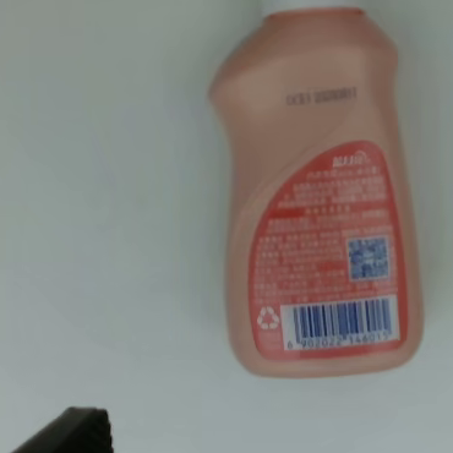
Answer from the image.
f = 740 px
gap fingertips the pink bottle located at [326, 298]: 0.070 m
